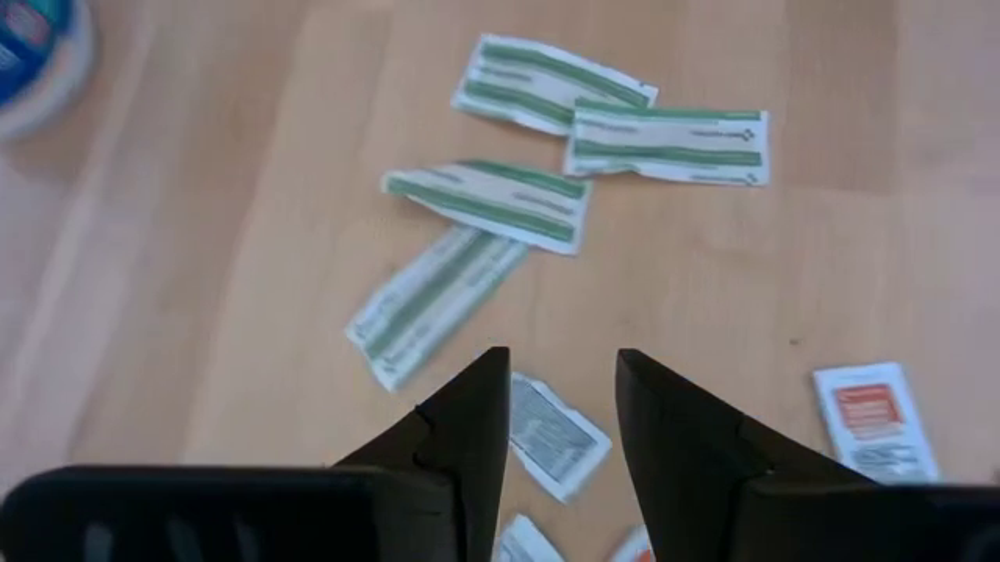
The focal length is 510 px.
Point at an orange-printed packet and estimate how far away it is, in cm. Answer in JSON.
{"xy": [866, 403], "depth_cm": 18.8}
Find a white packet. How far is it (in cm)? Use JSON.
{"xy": [525, 78], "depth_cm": 23.1}
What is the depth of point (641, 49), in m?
0.233
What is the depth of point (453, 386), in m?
0.085
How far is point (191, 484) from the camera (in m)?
0.034
